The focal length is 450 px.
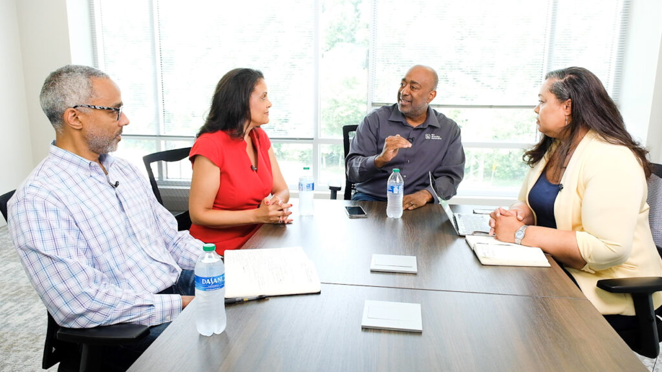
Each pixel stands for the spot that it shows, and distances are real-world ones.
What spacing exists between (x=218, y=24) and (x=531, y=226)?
3.74 m

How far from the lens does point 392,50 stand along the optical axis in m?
4.35

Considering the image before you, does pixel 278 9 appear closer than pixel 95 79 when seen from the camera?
No

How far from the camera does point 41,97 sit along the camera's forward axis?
156cm

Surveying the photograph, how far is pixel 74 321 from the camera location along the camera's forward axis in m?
1.32

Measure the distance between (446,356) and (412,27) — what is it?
12.4ft

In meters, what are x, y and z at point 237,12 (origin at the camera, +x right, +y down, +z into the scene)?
(-0.91, -1.70, 4.43)

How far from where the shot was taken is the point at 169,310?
1.46m

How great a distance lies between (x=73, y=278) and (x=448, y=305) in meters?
1.09

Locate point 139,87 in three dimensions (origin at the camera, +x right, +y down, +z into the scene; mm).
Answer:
(-2013, -1035, 4762)

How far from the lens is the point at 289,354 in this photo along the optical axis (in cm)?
102

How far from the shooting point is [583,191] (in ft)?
5.75

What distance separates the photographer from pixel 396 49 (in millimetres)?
4340

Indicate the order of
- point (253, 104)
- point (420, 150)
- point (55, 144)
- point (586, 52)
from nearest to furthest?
point (55, 144) < point (253, 104) < point (420, 150) < point (586, 52)

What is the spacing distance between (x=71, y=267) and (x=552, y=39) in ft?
14.2

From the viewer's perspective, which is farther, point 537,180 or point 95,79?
point 537,180

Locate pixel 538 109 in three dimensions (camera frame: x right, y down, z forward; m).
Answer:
(0.91, -0.33, 1.98)

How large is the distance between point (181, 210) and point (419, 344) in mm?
2972

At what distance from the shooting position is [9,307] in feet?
9.32

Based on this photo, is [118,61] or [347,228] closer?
[347,228]

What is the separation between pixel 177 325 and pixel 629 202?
154 centimetres

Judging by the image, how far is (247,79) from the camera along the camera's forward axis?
229 centimetres

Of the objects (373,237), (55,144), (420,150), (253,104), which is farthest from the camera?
(420,150)
